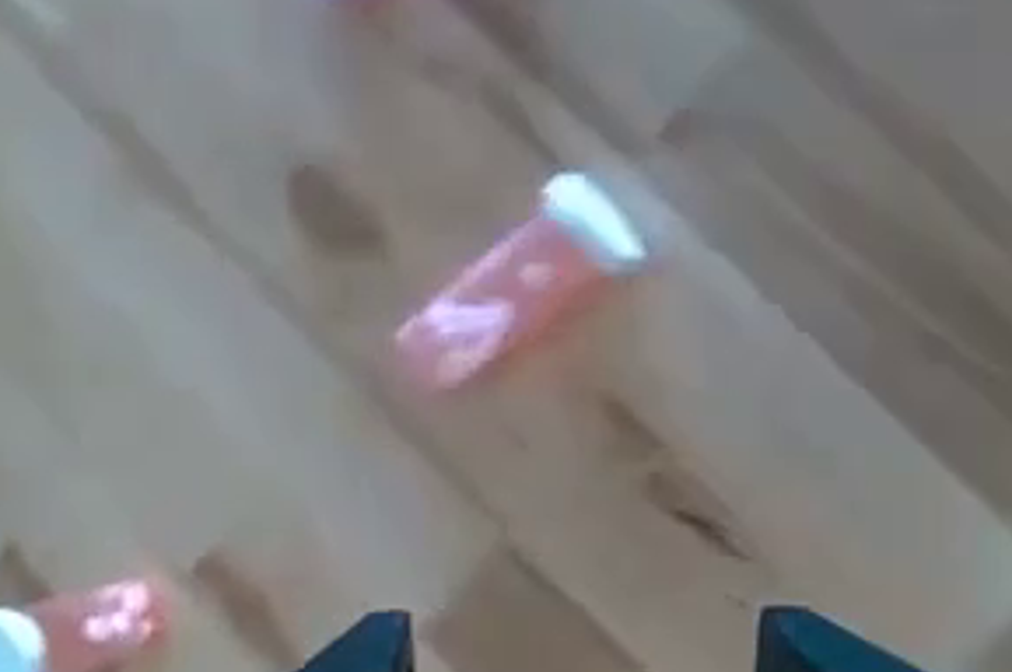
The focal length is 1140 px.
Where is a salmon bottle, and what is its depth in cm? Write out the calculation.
Location: (516, 285)
Endpoints: (431, 387), (619, 199)
Size in the image = sqrt((619 - 431)**2 + (387 - 199)**2) = 266 px
Real size ~ 7.2 cm
Depth = focal length * real size / size in the image = 1140 * 7.2 / 266 = 30.9 cm
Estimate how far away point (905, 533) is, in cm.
27.6
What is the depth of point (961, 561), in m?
0.272
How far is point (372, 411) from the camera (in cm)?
32.2
